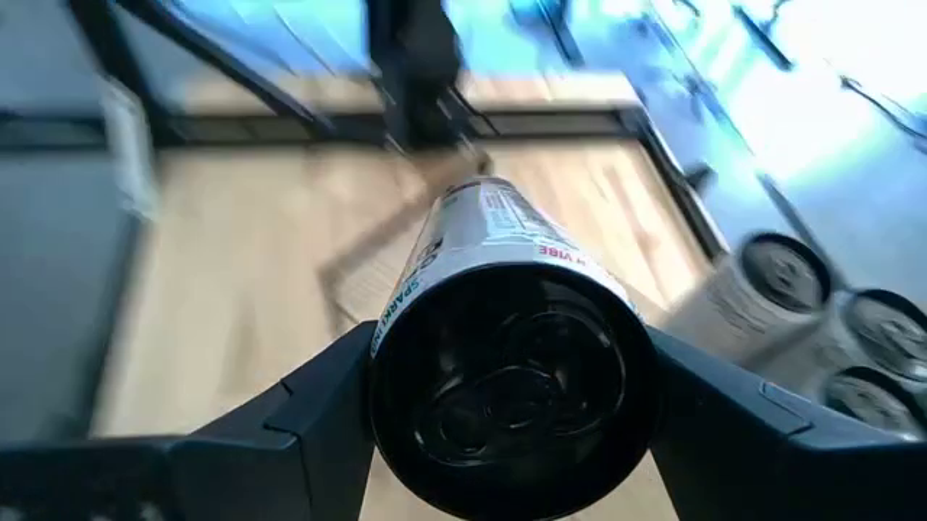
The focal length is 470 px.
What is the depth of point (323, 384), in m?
0.073
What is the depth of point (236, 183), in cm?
63.1
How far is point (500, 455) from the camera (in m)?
0.089
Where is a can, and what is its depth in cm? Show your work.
Position in the image: (513, 353)
Edge pixels: (399, 479), (599, 266)
Apparent span = √((599 - 399)² + (479 - 266)²) = 292 px
Physical span ≈ 5.5 cm
Depth = focal length · physical span / apparent span = 470 · 5.5 / 292 = 8.9 cm
